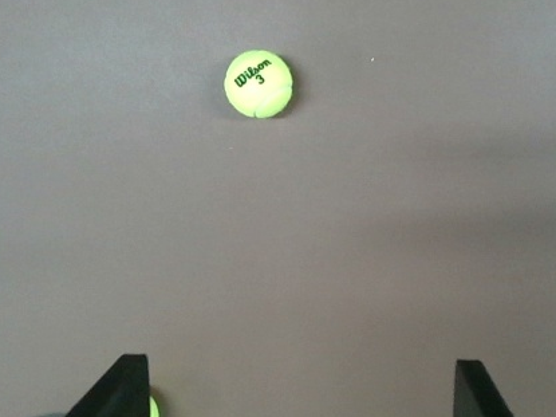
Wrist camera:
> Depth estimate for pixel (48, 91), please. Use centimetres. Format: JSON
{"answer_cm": 59.6}
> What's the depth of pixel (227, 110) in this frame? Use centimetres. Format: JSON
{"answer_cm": 57.9}
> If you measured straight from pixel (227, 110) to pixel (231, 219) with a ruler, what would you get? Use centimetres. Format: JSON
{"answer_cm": 12.3}
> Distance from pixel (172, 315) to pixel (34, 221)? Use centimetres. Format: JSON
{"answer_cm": 19.2}
